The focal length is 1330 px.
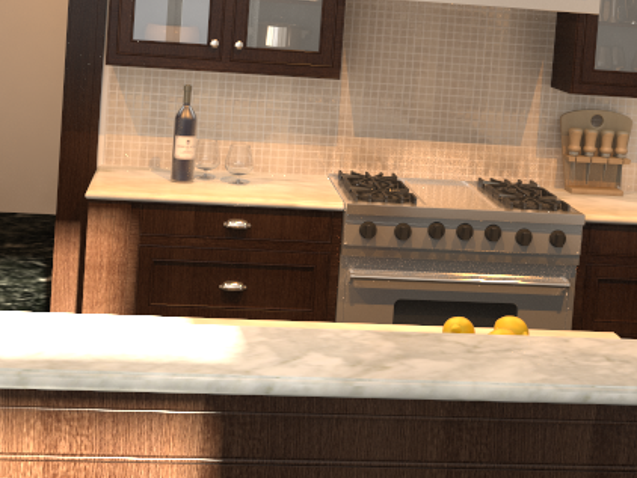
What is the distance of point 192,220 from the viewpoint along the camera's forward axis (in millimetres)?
4935

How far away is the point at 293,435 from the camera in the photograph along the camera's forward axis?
7.51ft

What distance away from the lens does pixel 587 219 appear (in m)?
5.06

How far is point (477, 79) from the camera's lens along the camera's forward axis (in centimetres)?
554

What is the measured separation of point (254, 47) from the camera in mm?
5129

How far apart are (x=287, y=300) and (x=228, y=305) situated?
218 millimetres

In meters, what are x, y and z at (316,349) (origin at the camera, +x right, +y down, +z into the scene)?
(0.00, 0.19, 2.42)

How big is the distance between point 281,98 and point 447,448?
331 cm

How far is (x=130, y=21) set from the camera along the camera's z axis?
506cm

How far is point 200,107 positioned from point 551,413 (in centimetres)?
336

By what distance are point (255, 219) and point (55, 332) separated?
8.39 ft

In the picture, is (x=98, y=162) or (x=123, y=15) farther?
(x=98, y=162)

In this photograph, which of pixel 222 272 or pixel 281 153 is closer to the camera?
pixel 222 272

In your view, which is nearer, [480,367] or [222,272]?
[480,367]

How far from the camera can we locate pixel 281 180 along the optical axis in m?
5.37

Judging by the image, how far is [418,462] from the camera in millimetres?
2316

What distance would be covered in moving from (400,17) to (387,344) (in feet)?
10.4

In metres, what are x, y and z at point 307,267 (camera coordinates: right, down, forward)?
(-0.04, 0.10, 5.02)

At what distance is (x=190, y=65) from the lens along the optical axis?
5.12 metres

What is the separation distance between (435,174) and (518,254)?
0.71 m

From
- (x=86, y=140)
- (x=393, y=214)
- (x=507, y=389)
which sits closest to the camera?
(x=507, y=389)

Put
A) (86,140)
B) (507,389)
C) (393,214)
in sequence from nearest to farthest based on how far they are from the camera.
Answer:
(507,389)
(393,214)
(86,140)

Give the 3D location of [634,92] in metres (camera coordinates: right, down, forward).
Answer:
(1.28, -0.59, 5.30)
